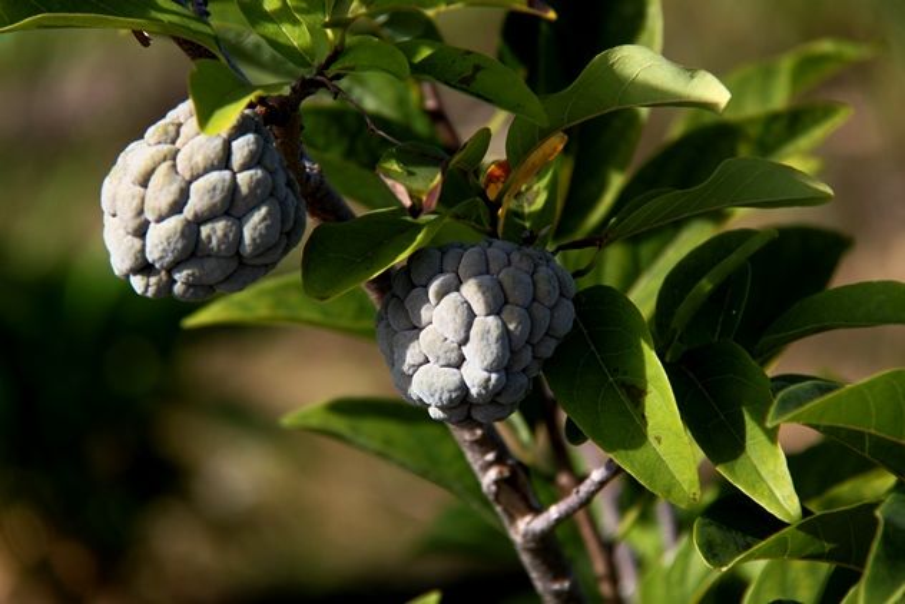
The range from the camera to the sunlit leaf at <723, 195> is 26 inches.
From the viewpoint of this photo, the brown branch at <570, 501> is 28 inches away.
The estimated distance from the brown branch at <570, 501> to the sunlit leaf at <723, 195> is 5 inches.
